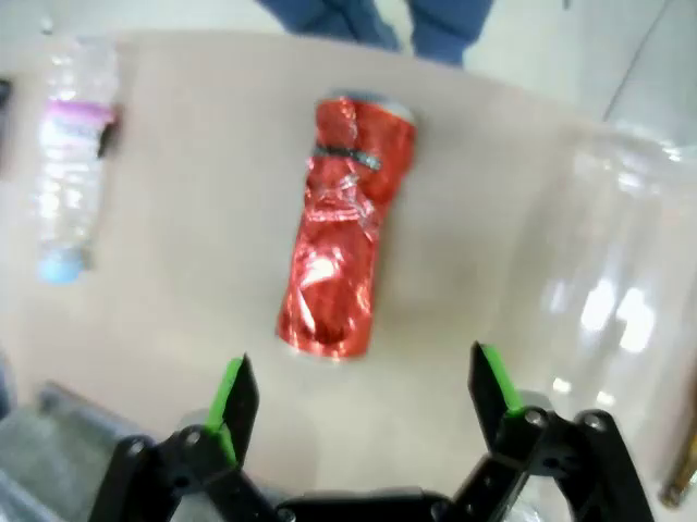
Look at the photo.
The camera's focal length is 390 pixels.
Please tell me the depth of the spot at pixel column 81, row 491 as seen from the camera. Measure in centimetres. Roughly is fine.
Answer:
~21 cm
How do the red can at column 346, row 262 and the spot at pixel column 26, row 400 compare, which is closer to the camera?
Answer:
the red can at column 346, row 262
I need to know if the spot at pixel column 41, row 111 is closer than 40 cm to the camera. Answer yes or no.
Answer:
yes
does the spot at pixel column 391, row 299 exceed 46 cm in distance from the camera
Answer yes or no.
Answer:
no
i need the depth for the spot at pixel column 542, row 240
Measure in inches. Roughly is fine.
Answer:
~8 in
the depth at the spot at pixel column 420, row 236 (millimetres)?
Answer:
~223 mm
